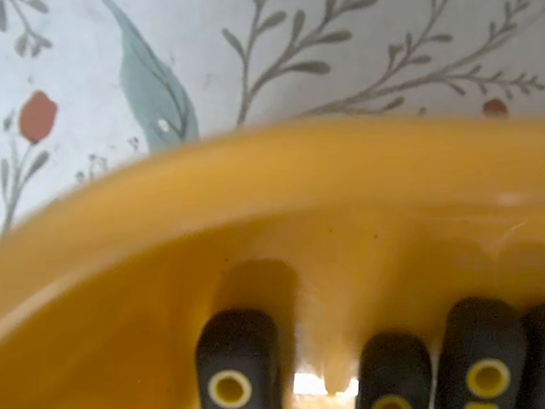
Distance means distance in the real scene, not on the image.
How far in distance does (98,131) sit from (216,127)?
0.94 inches

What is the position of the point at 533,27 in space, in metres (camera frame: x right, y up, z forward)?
(0.051, 0.033, 0.085)

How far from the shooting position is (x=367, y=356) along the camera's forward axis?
0.317 ft

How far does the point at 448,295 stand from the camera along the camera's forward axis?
9.5cm

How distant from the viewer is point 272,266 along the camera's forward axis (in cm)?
10.1

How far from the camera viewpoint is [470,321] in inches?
3.40

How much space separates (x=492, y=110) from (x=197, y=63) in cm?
6.0

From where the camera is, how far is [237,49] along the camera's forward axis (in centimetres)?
9.9

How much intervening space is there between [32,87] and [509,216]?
9.8 cm

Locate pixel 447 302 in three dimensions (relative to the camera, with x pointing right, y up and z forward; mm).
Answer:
(38, -20, 95)

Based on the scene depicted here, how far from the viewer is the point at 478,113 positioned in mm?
91

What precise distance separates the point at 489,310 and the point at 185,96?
73mm

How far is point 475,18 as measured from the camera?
0.087 metres

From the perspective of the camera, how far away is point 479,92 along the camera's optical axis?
90 mm

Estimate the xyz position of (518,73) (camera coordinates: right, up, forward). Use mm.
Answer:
(50, 25, 88)

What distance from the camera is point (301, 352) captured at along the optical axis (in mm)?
107
